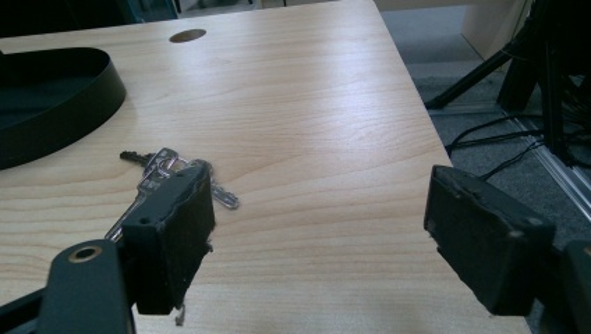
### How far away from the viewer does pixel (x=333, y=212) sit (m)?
0.156

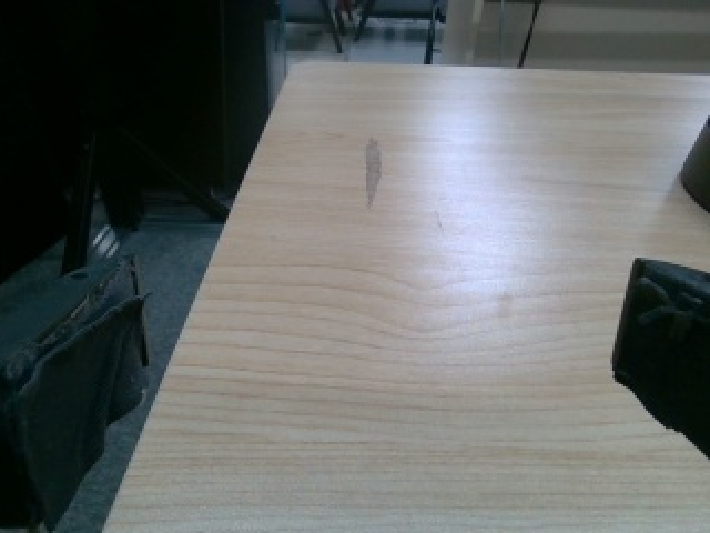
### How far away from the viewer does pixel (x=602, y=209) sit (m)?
0.266

